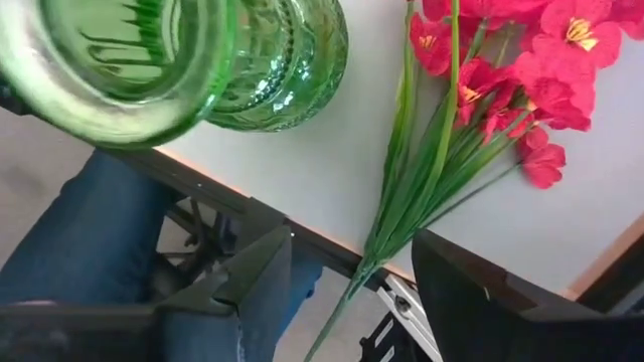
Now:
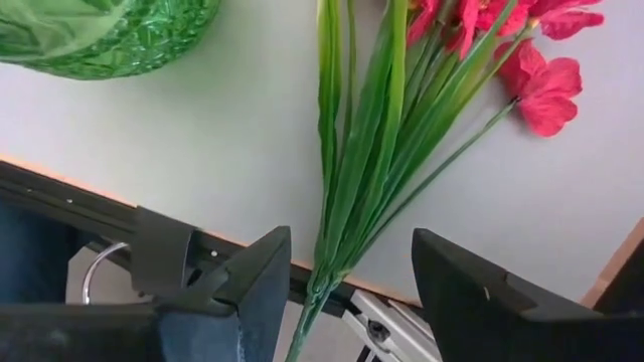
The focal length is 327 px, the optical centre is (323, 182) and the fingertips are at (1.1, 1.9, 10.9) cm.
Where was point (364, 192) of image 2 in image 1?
[410, 210]
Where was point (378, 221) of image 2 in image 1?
[416, 228]
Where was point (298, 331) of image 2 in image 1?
[344, 297]
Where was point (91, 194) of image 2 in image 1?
[219, 185]
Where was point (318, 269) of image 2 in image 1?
[367, 257]
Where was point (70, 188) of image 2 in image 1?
[204, 178]
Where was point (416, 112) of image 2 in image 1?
[451, 165]
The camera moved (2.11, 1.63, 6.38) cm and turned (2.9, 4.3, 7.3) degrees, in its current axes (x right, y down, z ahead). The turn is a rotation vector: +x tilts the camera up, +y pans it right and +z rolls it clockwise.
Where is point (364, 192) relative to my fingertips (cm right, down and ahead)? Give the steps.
Match in image 1: (410, 210)
Lens distortion: small
Without the rotation = (410, 210) rotated by (-2.9, -4.3, -7.3) degrees = (388, 216)
Disparity in x = 388 - 364 = 24 px
Pixels from centre = 388 - 323 = 65 px
Depth = (focal length * move right - pixels from centre * move ahead) / disparity = (327 * 2.11 - 65 * 6.38) / 24 = (689.97 - 414.7) / 24 = 275.27 / 24 = 11.5 cm
Right of the camera = (x - centre x) * depth / focal length = (364 - 323) * 11.5 / 327 = 1.4 cm
Down from the camera = (y - centre y) * depth / focal length = (192 - 182) * 11.5 / 327 = 0.4 cm
Offset = (right, down, depth) - fingertips = (1.4, 0.4, 11.5) - (1.1, 1.9, 10.9) = (0.3, -1.5, 0.6) cm
If I closed now, would that point be between the fingertips? maybe
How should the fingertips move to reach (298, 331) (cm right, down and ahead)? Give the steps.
Match in image 1: (344, 297)
Lens distortion: small
Without the rotation = (344, 297) rotated by (-2.9, -4.3, -7.3) degrees = (335, 313)
Disparity in x = 335 - 298 = 37 px
Pixels from centre = 335 - 323 = 12 px
Depth = (focal length * move right - pixels from centre * move ahead) / disparity = (327 * 2.11 - 12 * 6.38) / 37 = (689.97 - 76.56) / 37 = 613.41 / 37 = 16.6 cm
Right of the camera = (x - centre x) * depth / focal length = (298 - 323) * 16.6 / 327 = -1.3 cm
Down from the camera = (y - centre y) * depth / focal length = (331 - 182) * 16.6 / 327 = 7.6 cm
Offset = (right, down, depth) - fingertips = (-1.3, 7.6, 16.6) - (1.1, 1.9, 10.9) = (-2.4, 5.7, 5.7) cm
If I closed now, would that point be between the fingertips? no
